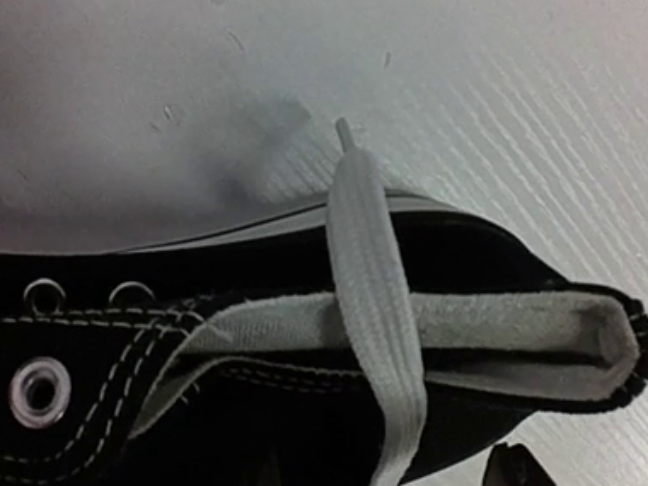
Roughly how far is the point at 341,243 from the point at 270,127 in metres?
0.055

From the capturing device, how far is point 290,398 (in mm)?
118

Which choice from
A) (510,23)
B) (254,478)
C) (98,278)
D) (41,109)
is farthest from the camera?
(510,23)

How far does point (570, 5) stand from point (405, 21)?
0.177 feet

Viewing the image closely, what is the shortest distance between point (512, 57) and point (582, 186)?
0.044m

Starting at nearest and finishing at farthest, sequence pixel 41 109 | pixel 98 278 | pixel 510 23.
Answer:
pixel 98 278, pixel 41 109, pixel 510 23

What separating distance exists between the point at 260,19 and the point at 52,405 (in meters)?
0.100

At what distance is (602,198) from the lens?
16.1 centimetres

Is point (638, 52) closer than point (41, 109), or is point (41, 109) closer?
point (41, 109)

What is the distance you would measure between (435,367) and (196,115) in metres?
0.080

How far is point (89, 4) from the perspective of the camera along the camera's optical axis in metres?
0.126

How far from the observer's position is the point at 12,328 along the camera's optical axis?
3.15 inches

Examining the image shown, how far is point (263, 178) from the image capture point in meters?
0.140

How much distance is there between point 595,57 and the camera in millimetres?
154

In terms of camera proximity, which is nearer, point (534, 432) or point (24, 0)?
point (24, 0)

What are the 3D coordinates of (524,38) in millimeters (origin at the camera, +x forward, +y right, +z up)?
(149, 56, 57)

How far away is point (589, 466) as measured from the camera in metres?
0.174

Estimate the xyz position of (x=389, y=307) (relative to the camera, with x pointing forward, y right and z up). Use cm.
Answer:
(9.0, 1.0, -1.0)

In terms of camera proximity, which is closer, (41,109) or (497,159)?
(41,109)

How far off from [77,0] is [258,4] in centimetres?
4.5

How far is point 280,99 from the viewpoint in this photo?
0.453 ft

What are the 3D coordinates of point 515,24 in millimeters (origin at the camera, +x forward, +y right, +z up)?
(148, 53, 61)

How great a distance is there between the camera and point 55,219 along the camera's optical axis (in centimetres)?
13.1
